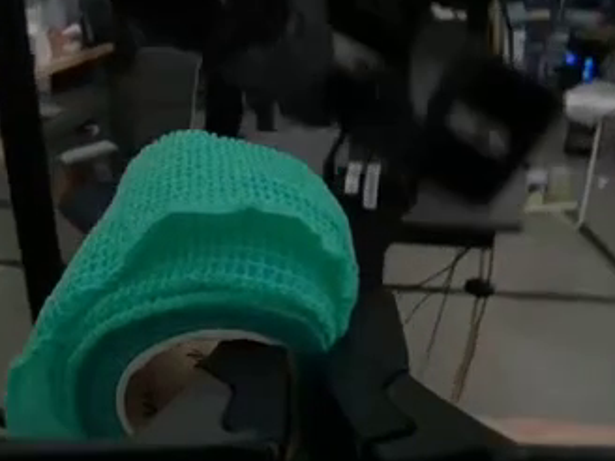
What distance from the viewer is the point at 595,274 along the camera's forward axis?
9.957ft

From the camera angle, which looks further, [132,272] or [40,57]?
[40,57]

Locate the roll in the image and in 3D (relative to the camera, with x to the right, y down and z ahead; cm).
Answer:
(201,280), at (-1.5, 0.7, 8.4)

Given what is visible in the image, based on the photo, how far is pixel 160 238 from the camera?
88 millimetres

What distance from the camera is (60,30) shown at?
9.875 ft

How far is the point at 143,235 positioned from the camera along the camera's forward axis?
0.09 metres

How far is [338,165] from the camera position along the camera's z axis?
59.3 cm

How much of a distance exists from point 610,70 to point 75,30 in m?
3.66

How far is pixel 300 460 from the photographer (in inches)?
3.40

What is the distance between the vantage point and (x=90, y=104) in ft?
10.90

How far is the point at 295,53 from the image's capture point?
8.92 inches

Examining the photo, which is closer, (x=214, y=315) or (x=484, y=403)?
(x=214, y=315)

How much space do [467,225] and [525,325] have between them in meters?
1.71

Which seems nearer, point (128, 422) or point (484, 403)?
point (128, 422)

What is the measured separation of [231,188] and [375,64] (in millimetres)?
158

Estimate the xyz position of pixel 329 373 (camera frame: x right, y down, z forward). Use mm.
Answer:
(2, 17, 75)

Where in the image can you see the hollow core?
(177, 371)

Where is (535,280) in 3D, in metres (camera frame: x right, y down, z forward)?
(1.040, 0.229, 2.982)

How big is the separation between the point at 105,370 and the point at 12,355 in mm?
2512
